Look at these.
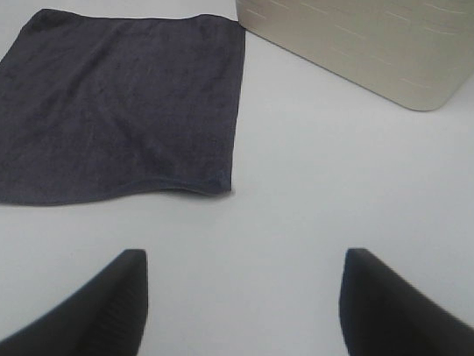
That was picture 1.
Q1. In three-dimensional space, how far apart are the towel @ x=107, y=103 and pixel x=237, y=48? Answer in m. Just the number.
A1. 0.191

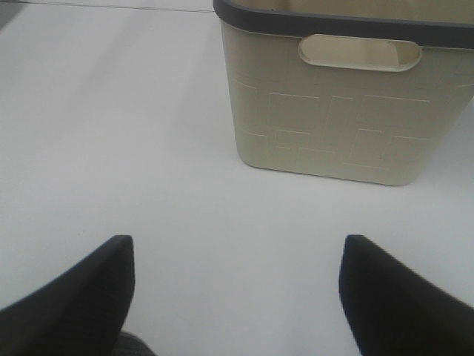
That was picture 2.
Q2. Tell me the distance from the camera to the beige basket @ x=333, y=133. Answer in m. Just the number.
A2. 0.372

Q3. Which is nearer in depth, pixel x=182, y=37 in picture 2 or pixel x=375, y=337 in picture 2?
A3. pixel x=375, y=337 in picture 2

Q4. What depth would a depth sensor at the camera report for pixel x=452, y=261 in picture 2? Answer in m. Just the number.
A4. 0.378

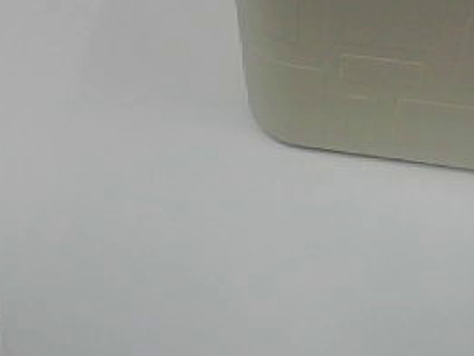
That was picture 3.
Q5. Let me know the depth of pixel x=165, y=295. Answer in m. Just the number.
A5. 0.413

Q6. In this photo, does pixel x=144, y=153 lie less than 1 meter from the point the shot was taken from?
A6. Yep

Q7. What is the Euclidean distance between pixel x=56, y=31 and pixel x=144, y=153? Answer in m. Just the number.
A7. 0.108

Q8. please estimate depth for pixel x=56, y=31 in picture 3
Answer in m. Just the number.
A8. 0.519

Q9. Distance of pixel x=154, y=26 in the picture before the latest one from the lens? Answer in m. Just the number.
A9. 0.683

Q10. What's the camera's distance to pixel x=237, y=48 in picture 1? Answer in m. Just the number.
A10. 0.600

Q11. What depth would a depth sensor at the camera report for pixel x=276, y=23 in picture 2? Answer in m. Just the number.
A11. 0.282

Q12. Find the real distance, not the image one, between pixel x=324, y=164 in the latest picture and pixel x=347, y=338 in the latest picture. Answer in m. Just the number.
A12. 0.097

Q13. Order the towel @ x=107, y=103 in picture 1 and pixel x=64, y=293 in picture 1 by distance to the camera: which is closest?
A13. pixel x=64, y=293 in picture 1

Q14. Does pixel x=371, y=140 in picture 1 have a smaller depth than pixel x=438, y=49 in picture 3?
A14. Nope

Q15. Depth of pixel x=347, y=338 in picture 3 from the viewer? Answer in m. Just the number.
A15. 0.396

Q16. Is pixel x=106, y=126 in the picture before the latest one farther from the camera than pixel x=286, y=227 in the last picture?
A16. Yep

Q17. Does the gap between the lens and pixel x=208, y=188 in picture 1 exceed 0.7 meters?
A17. Nope

